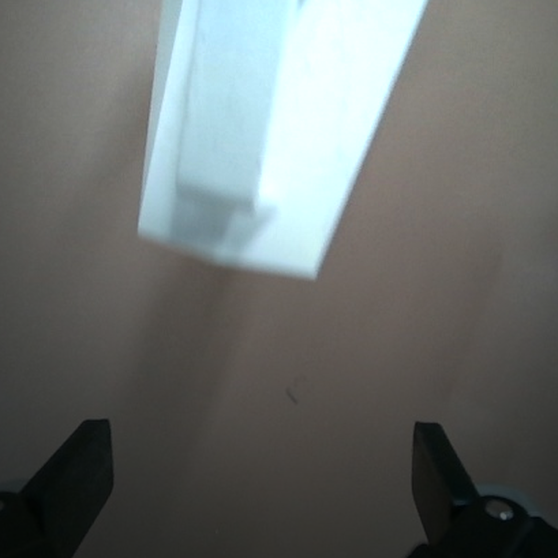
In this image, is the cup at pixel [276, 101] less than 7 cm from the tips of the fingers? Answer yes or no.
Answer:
no
